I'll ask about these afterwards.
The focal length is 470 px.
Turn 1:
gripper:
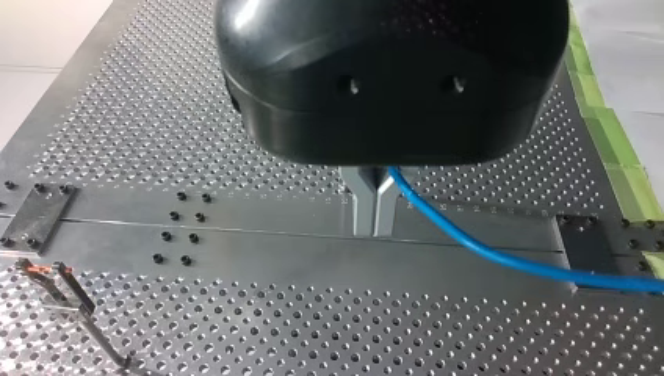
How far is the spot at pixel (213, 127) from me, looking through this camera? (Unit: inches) 26.0 inches
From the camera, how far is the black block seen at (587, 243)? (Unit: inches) 21.2 inches
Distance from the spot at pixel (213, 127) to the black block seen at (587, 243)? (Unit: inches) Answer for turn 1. 19.4 inches
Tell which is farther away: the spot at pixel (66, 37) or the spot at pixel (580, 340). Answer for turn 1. the spot at pixel (66, 37)
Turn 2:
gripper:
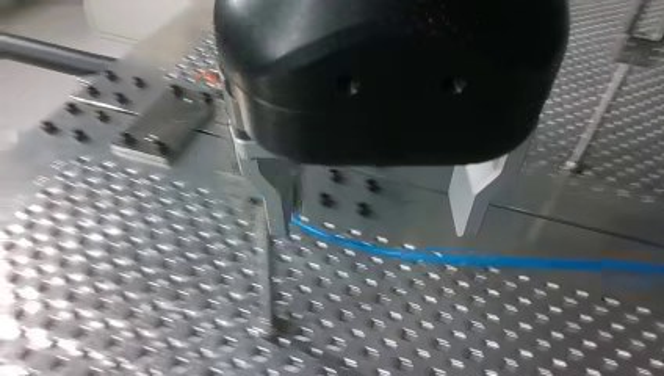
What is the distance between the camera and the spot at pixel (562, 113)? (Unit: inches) 19.4 inches
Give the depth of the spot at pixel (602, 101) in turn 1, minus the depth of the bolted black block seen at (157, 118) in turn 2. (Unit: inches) 11.7 inches
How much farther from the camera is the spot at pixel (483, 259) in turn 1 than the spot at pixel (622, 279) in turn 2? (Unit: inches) 7.5 inches
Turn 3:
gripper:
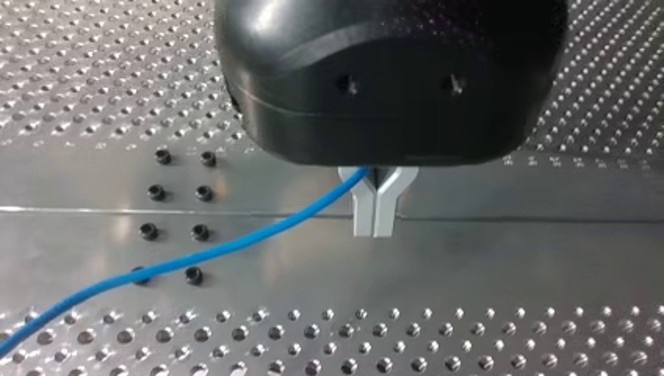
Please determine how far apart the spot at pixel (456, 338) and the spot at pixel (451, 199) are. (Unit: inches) 4.0 inches
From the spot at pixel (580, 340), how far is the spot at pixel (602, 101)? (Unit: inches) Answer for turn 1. 16.1 inches
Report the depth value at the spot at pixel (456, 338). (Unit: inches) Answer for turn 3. 11.1 inches
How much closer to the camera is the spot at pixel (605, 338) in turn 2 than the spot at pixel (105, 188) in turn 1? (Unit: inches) 11.0 inches
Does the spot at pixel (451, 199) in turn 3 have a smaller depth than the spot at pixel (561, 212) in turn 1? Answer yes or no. yes
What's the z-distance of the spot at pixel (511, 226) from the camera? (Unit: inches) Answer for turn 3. 13.2 inches
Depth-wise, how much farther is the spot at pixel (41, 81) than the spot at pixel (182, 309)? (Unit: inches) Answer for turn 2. 52.6 inches
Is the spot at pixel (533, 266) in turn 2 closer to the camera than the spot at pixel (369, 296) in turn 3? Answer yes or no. no
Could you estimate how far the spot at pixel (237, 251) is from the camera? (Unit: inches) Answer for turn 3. 11.7 inches
